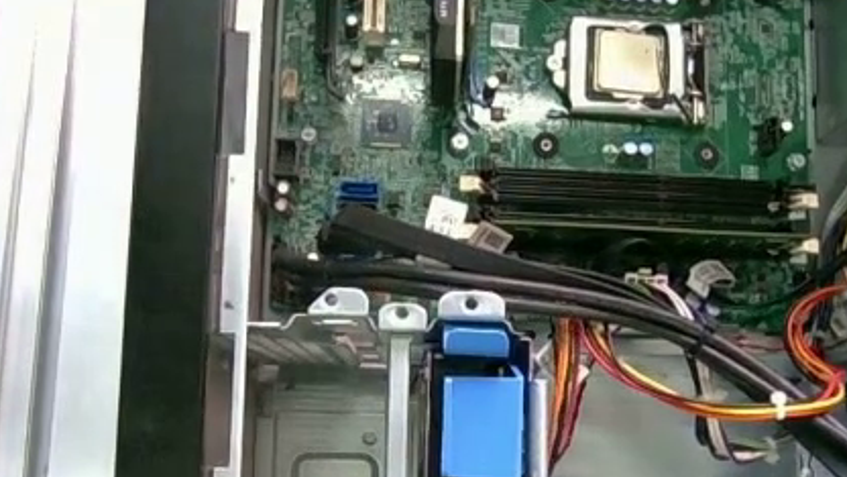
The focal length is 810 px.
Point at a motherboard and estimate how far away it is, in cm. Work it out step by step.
Position in the image: (542, 41)
Endpoints: (279, 51), (806, 78)
Apparent span = sqrt((806 - 279)^2 + (78 - 51)^2) = 528 px
Physical span: about 24.4 cm
Distance from the camera = focal length * physical span / apparent span = 810 * 24.4 / 528 = 37.4 cm
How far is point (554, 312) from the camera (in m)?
0.287
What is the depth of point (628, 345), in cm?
37.1
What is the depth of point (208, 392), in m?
0.186
